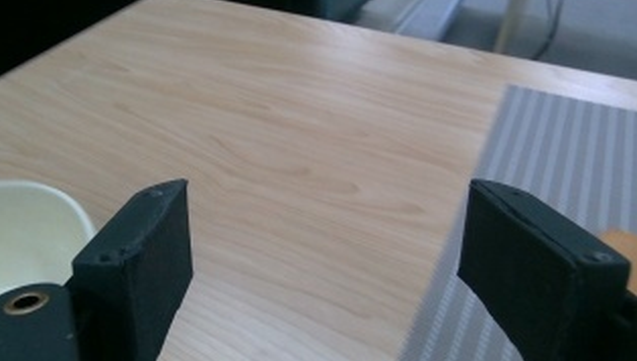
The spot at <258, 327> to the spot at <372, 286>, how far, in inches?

The real-world distance between the spot at <258, 327> and the spot at <372, 286> is approximately 2.9 in.

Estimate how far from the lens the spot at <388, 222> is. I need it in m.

The spot at <388, 222> is at a depth of 0.313 m.

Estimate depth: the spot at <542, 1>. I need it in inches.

From the viewpoint of this photo, the spot at <542, 1> is 60.4 in away.

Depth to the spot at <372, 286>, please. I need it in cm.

The spot at <372, 286> sits 27.6 cm from the camera.

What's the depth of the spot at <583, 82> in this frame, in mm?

Seen from the camera, the spot at <583, 82> lies at a depth of 435 mm.

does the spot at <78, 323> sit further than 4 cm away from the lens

Yes

